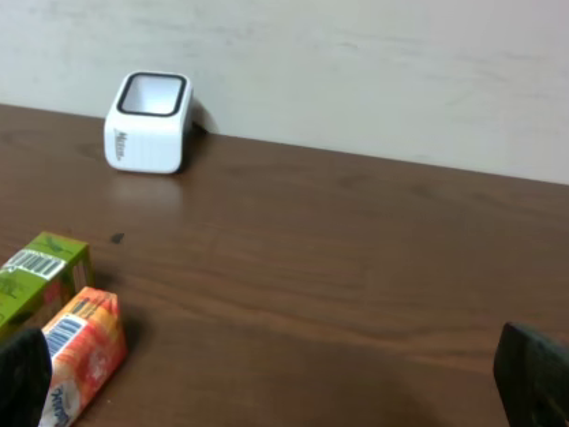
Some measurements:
Give the depth of pixel (36,45) relative to the camera.
A) 92.2 cm
B) 142.5 cm
C) 59.6 cm
-> C)
Find the depth of pixel (431,296).
A) 77.0 cm
B) 36.9 cm
-> B)
Depth estimate for pixel (161,49), please.
A) 57.3 cm
B) 82.0 cm
C) 40.1 cm
D) 28.0 cm
-> A)
How far off is pixel (489,311) from whoever took this picture?
A) 20.4 cm
B) 36.0 cm
-> B)
what is distance of pixel (410,107) to the camera
A) 27.3 cm
B) 39.2 cm
C) 56.3 cm
-> C)
Between pixel (295,399) and pixel (161,49), how far is it?
A) 47.6 cm
B) 99.6 cm
C) 208.3 cm
D) 22.8 cm
-> A)
Find the depth of pixel (295,399).
A) 27.5 cm
B) 39.9 cm
C) 57.7 cm
D) 19.0 cm
-> A)
How far are pixel (489,311) and pixel (243,344) from each other?
A) 91.4 cm
B) 42.7 cm
C) 19.9 cm
-> C)
